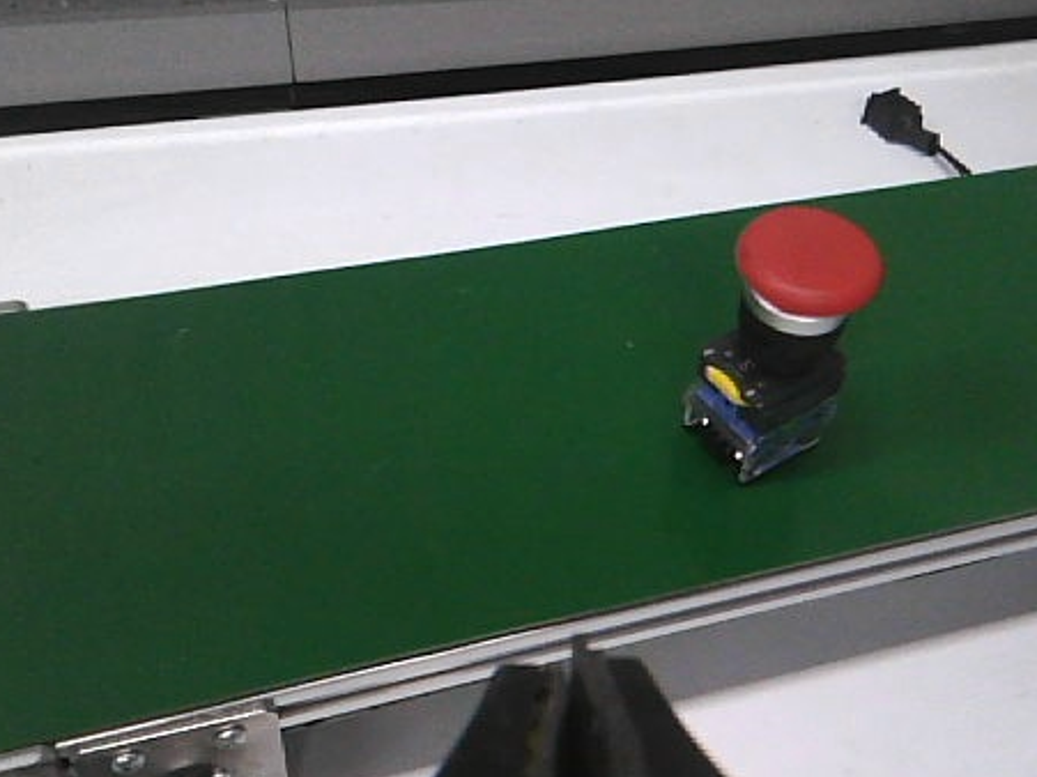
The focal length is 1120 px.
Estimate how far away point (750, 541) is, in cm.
32.5
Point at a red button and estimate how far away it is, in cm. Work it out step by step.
Location: (808, 258)
Edge pixels: (736, 262), (881, 262)
Apparent span = 881 - 736 = 145 px
Actual span: about 3.6 cm
Distance from the camera = focal length * actual span / apparent span = 1120 * 3.6 / 145 = 27.8 cm
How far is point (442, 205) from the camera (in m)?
0.507
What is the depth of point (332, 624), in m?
0.298
